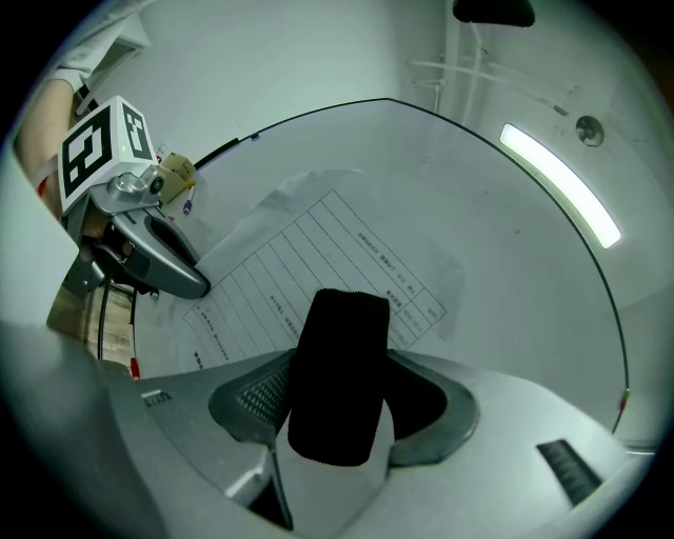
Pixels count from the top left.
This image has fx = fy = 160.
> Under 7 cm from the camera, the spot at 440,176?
Nope
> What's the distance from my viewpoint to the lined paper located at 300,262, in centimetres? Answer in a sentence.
The distance between the lens and the lined paper located at 300,262 is 13.9 cm.
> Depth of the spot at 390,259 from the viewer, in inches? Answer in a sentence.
The camera is separated from the spot at 390,259 by 5.3 in.
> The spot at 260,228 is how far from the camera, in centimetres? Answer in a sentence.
The spot at 260,228 is at a depth of 15.5 cm.
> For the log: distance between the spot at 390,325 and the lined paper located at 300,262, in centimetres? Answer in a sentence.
From the spot at 390,325 to the lined paper located at 300,262 it is 9.1 cm.
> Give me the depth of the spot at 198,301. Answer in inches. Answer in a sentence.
The range from the camera to the spot at 198,301 is 5.1 in.
